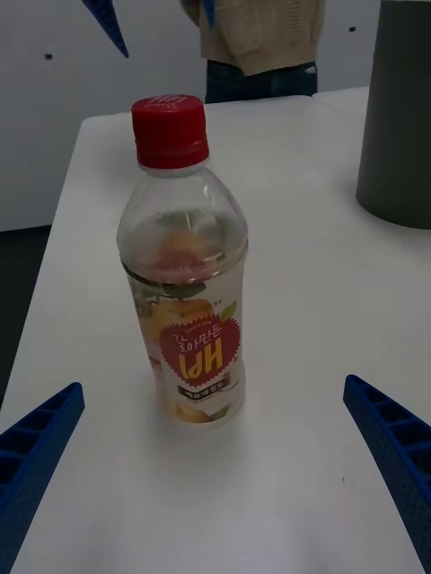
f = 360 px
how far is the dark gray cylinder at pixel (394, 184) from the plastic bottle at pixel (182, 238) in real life 36.6 centimeters.
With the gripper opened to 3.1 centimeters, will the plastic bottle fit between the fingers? No.
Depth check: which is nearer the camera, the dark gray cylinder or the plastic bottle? The plastic bottle.
